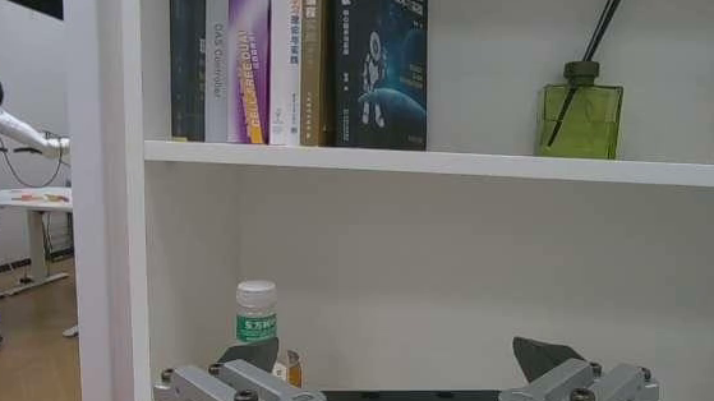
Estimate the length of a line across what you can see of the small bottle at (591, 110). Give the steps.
Real span ~ 9.0 cm
Endpoints: (541, 107), (620, 112)
Apparent span = sqrt((620 - 541)**2 + (112 - 107)**2) = 79 px
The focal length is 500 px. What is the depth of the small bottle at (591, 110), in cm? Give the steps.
Depth = focal length * real span / apparent span = 500 * 9.0 / 79 = 57.0 cm
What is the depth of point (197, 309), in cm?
57.1
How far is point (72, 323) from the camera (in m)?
2.213
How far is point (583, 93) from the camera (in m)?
0.582
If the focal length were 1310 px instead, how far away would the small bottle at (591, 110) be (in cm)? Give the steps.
Depth = focal length * real span / apparent span = 1310 * 9.0 / 79 = 149.2 cm
